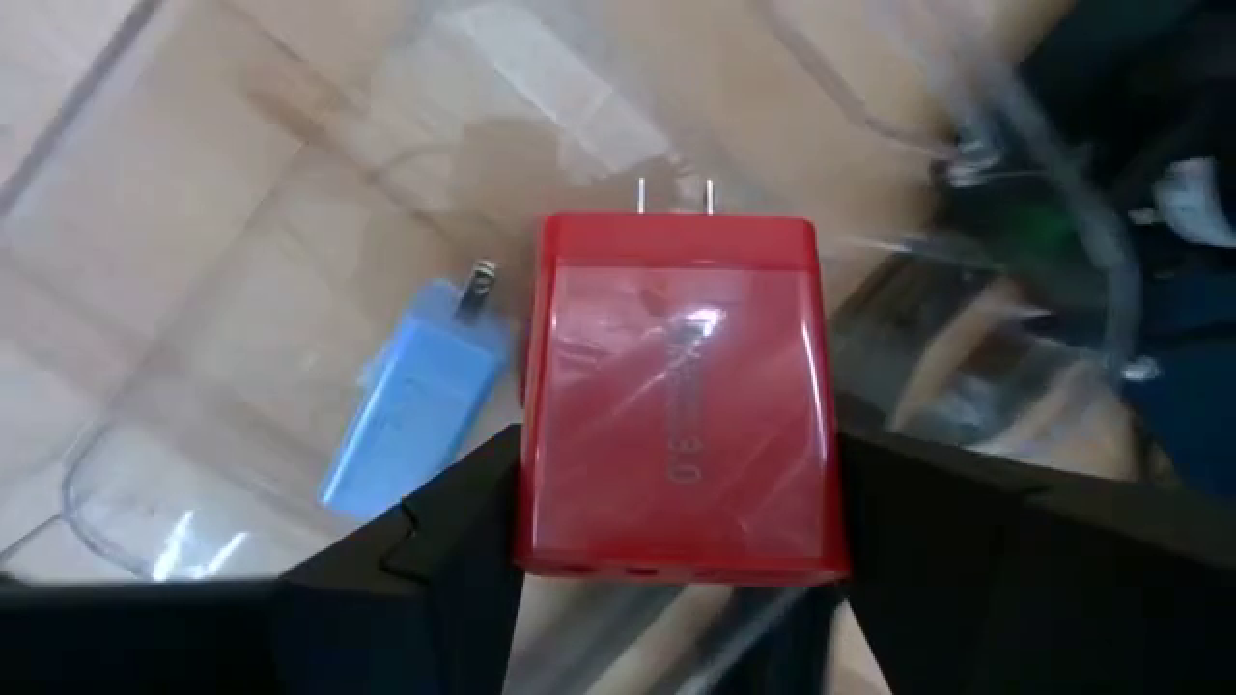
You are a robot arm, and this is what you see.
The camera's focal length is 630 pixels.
<question>Which is at a greater distance from the camera, the blue charger or the red charger block? Answer in JSON.</question>
<answer>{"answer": "blue charger"}</answer>
<question>66 mm wide hole, the red charger block pass or not
Answer in JSON.</question>
<answer>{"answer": true}</answer>
<question>Tell me the actual length of the blue charger. Measure in millimetres. Answer in JSON.</question>
<answer>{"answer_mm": 84}</answer>
